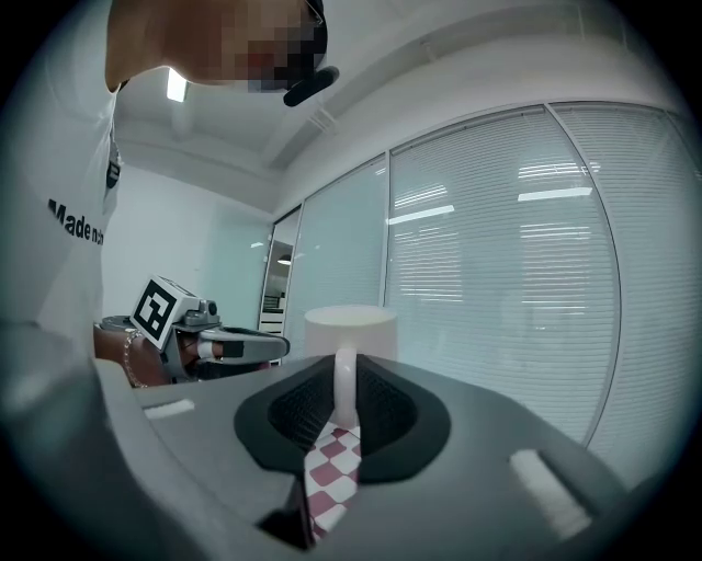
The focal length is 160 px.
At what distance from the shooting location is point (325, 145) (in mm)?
1894

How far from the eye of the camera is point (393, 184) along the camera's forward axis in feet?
3.434

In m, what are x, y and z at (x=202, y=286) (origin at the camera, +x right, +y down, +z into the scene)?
(-2.164, 0.126, 1.933)

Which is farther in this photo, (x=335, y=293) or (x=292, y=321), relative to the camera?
(x=292, y=321)

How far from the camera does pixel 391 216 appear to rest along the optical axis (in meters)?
1.012

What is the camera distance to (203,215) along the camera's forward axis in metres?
1.918

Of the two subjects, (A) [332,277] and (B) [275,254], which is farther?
(B) [275,254]

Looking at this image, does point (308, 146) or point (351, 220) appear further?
point (308, 146)

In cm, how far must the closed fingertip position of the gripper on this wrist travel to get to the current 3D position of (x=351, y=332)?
1.8

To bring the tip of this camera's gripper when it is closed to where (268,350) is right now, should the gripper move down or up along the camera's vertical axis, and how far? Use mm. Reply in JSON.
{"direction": "down", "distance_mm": 32}

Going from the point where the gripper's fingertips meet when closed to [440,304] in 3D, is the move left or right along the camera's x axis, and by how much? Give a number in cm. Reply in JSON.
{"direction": "right", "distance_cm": 43.3}

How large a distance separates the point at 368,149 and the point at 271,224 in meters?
2.078

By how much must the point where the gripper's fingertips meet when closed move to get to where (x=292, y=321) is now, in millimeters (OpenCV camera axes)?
(-611, 407, 1548)

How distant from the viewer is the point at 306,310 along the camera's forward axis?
4.909 ft

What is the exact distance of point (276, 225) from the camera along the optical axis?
266.6 centimetres

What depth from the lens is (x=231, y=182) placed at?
219.7cm

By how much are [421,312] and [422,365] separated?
0.263 m

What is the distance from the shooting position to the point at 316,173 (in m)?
1.864

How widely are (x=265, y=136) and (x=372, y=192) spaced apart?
257.0 centimetres

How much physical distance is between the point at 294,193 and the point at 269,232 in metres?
0.859

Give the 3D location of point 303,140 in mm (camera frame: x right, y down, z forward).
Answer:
(-809, -2321, 2273)

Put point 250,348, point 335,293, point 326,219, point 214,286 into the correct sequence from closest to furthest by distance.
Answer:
point 250,348
point 335,293
point 326,219
point 214,286

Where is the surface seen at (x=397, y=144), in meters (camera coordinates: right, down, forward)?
(0.358, -1.035, 1.051)

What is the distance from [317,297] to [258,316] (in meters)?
1.747

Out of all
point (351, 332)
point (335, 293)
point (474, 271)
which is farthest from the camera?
point (335, 293)

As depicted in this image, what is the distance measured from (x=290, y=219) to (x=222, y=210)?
3.692 feet

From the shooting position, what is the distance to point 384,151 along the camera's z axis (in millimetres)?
1136
